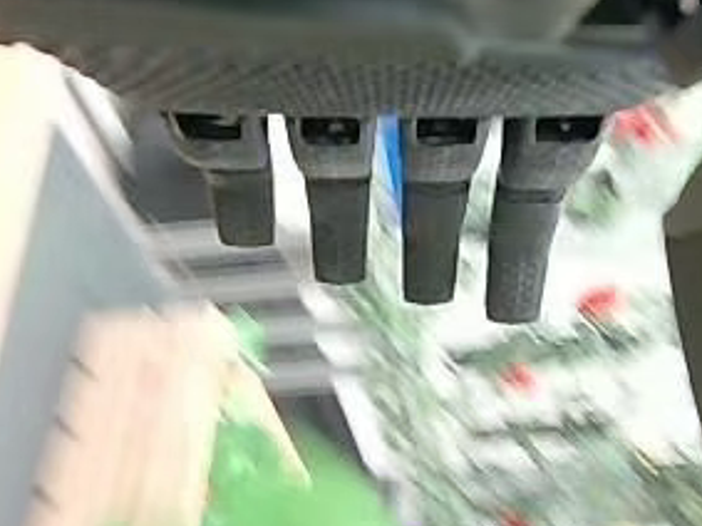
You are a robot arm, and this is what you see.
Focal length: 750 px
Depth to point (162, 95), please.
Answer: Roughly 78 mm.
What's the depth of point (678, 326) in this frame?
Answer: Roughly 84 mm.
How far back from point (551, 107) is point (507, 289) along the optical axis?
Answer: It's 69 mm farther away.
